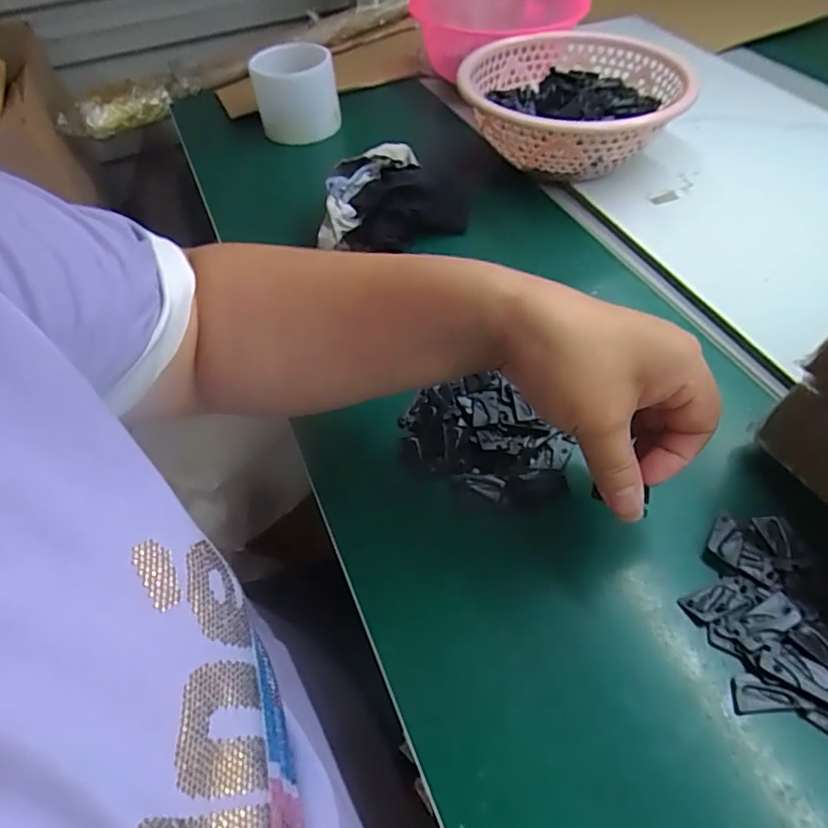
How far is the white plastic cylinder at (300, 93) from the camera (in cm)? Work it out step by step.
Edges: (294, 41), (294, 145)
Physical size: about 11.6 cm
Size in pixels = 145 - 41 = 104 px
Focal length: about 570 px
Distance = focal length * physical size / size in pixels = 570 * 11.6 / 104 = 63.6 cm
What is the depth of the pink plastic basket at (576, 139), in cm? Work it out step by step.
Edges: (465, 102), (697, 83)
Physical size: about 22.2 cm
Size in pixels = sqrt((697 - 465)^2 + (102 - 83)^2) = 233 px
Distance = focal length * physical size / size in pixels = 570 * 22.2 / 233 = 54.3 cm
